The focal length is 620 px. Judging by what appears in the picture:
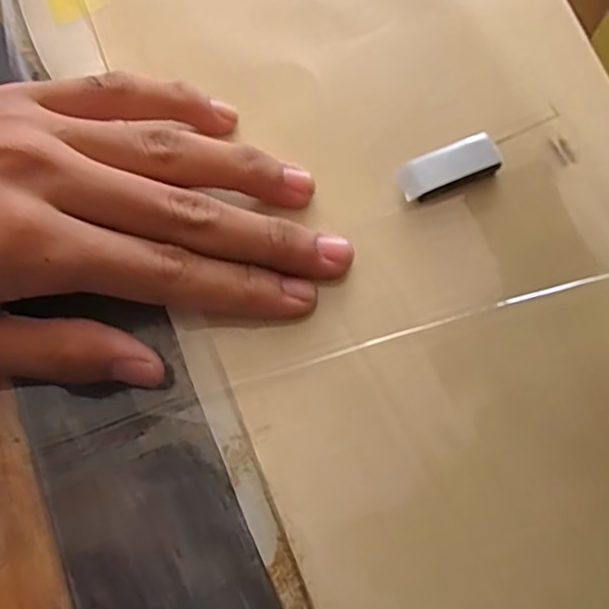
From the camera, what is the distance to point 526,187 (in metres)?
0.206

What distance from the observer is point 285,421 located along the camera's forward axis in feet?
0.601

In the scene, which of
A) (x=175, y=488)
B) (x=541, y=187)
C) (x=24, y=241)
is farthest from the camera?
(x=541, y=187)

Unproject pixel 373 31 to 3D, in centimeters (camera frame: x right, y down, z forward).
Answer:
(2.4, -9.7, 22.1)

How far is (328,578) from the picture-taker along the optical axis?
17.1 centimetres

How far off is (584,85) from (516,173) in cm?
4.1

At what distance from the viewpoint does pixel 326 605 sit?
0.554ft

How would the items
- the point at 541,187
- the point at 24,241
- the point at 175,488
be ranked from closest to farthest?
1. the point at 24,241
2. the point at 175,488
3. the point at 541,187

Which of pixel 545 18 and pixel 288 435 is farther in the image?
pixel 545 18

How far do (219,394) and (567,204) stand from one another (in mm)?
127

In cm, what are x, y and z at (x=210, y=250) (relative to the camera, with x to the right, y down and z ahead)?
(-2.8, -1.6, 18.0)

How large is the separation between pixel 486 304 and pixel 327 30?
4.39 inches

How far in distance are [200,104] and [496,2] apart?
0.378 feet

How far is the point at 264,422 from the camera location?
0.183 m

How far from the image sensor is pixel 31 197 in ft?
0.528

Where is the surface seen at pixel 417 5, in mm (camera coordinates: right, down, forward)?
(40, -107, 224)

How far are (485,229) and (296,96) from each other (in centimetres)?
7.9

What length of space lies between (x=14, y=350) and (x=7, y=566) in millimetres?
65

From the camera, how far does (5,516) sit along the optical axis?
178 millimetres

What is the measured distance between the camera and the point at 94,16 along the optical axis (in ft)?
0.718

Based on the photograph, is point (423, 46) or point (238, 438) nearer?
point (238, 438)

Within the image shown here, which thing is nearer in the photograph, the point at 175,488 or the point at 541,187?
the point at 175,488

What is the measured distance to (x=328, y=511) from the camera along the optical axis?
0.176 meters
